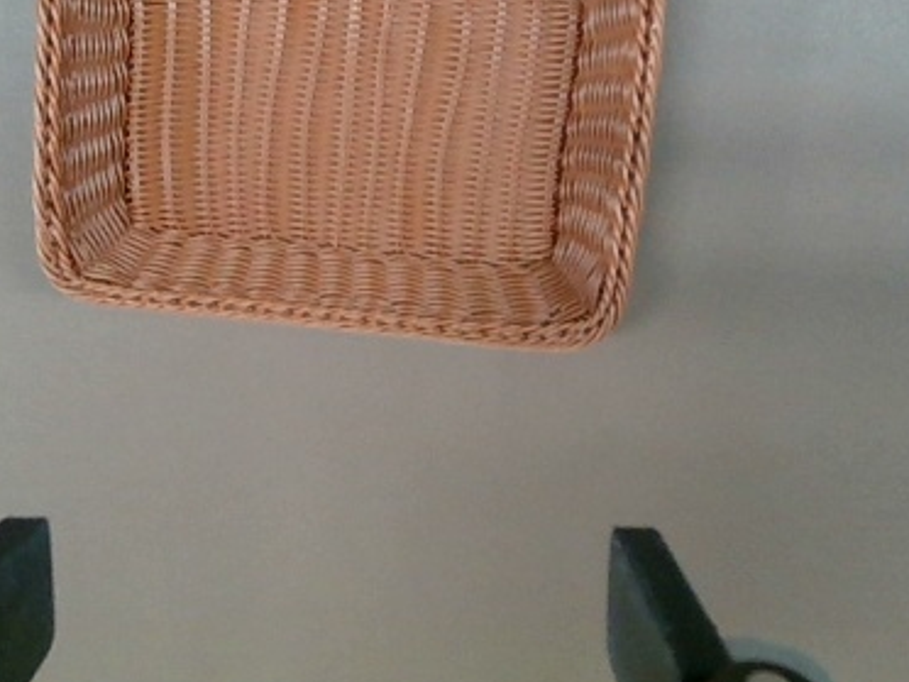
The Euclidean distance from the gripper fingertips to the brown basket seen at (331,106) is 44.4 cm.
